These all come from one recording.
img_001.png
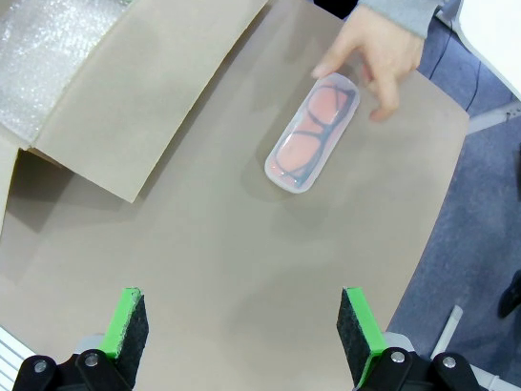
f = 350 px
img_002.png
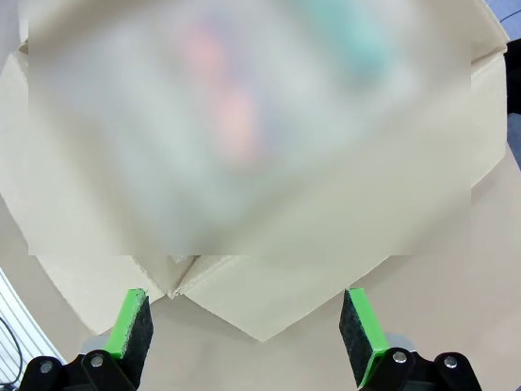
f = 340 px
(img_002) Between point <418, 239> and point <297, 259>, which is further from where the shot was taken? Point <418, 239> is the farther one.
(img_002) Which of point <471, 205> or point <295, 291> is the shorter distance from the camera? It's point <295, 291>.
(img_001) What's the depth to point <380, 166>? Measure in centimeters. About 43.3 cm from the camera.
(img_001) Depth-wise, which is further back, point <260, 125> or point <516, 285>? Point <516, 285>, I'd say.
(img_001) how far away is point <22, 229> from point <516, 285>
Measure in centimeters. 202.3 cm or so.
